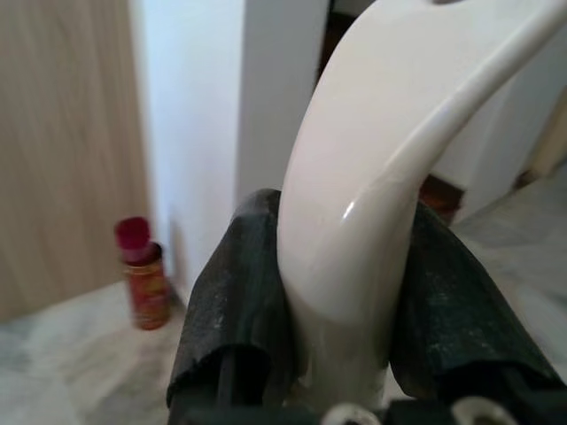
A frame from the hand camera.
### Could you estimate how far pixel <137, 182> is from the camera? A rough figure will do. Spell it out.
nine hundred ninety-seven millimetres

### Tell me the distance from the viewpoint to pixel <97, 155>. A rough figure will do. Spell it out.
eight hundred ninety-five millimetres

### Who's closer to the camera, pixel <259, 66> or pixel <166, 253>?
pixel <259, 66>

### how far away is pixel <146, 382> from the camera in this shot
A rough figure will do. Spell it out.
eight hundred sixty-five millimetres

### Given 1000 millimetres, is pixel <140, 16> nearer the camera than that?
yes

